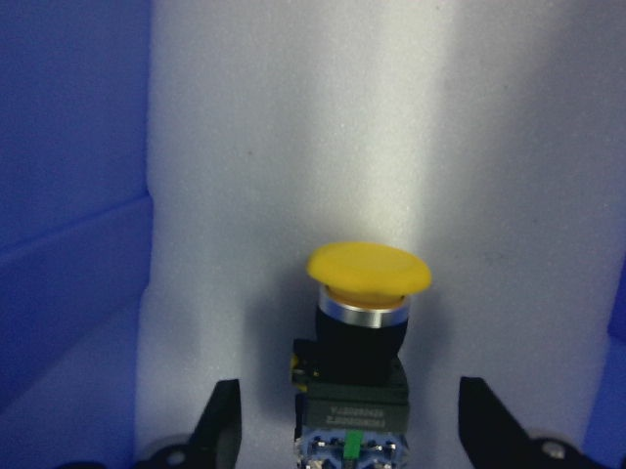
* **the yellow button real-world length:** 4 cm
